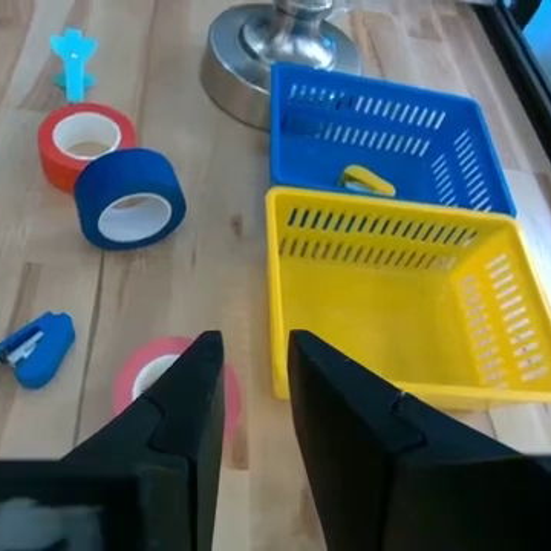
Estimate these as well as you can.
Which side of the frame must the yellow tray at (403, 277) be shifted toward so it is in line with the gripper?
left
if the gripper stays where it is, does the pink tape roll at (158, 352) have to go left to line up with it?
No
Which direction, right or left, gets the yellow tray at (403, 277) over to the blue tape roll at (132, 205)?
left
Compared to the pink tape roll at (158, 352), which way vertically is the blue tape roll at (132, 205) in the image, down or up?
up
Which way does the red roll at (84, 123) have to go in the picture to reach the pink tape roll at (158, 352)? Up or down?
down
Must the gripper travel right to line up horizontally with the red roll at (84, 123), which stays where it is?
No
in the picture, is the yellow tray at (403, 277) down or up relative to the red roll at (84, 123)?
down
